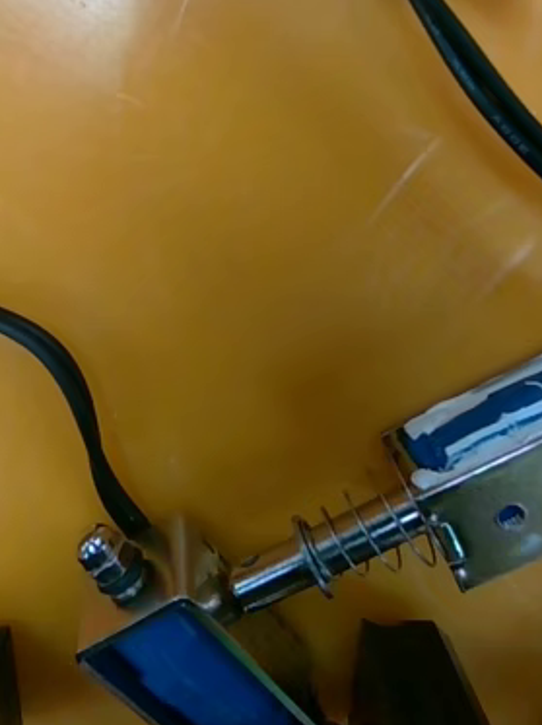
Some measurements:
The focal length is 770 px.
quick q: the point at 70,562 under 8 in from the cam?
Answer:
Yes.
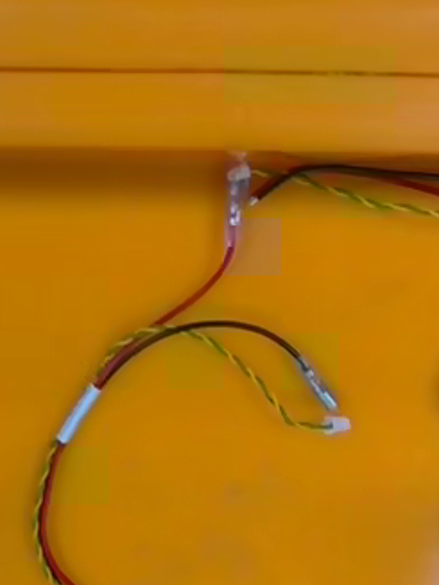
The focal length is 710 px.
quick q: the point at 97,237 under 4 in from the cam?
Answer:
No.
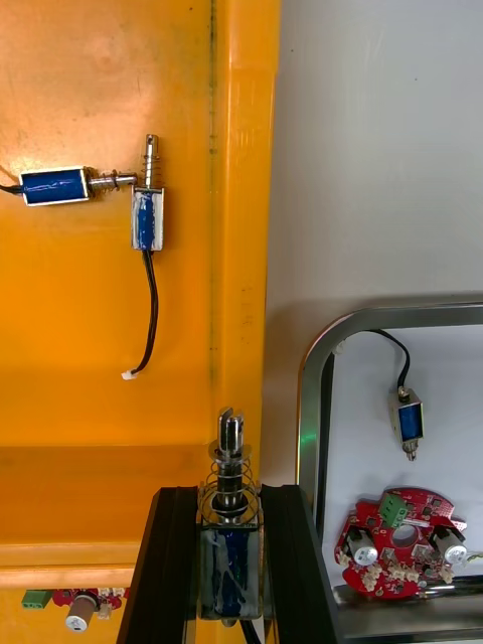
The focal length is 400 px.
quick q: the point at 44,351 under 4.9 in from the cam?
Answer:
No.
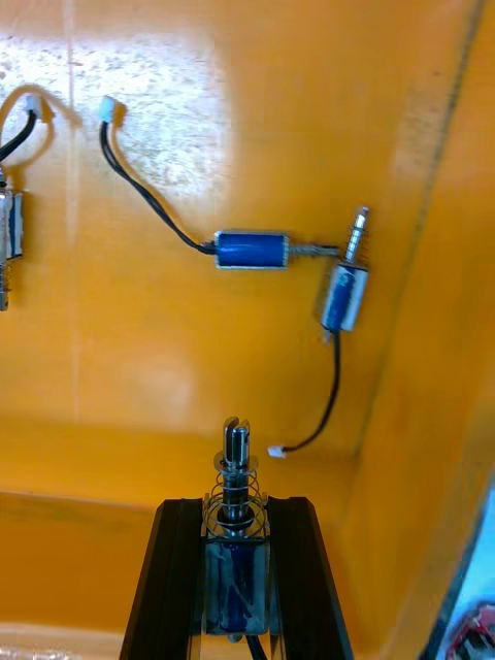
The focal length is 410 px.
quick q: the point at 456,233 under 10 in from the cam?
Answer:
Yes.
